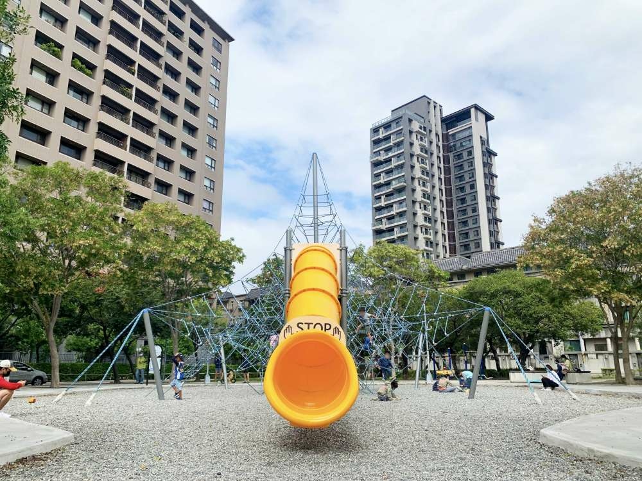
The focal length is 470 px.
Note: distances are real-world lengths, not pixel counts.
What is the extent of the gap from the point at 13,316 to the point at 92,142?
17.2 meters

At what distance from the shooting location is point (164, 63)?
53781 millimetres

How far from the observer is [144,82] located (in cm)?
5028

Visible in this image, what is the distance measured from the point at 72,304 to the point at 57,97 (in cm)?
1961

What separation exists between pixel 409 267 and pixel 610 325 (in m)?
16.0

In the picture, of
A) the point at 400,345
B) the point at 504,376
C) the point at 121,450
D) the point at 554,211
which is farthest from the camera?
the point at 504,376

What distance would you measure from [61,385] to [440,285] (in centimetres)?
2981

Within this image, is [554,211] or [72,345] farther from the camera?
[72,345]

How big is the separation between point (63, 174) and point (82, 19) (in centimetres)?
2821

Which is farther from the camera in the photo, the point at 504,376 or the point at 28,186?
the point at 504,376

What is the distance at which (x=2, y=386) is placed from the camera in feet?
32.4

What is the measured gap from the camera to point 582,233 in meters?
24.4

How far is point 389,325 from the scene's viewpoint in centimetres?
1862

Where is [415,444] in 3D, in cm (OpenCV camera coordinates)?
(171, 369, 849)

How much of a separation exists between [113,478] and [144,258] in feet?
84.3

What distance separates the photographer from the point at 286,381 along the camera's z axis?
797cm

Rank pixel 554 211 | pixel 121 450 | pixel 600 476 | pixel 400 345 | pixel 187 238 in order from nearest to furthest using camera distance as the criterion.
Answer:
pixel 600 476 → pixel 121 450 → pixel 400 345 → pixel 554 211 → pixel 187 238

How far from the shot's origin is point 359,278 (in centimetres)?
1662

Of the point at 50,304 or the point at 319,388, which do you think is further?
the point at 50,304

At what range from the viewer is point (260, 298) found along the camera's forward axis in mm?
17750

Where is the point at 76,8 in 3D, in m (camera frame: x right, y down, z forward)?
(-23.10, -21.89, 44.25)

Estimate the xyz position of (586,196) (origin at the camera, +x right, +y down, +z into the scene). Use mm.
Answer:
(13818, -2289, 24422)

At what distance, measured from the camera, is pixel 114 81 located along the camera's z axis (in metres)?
47.6
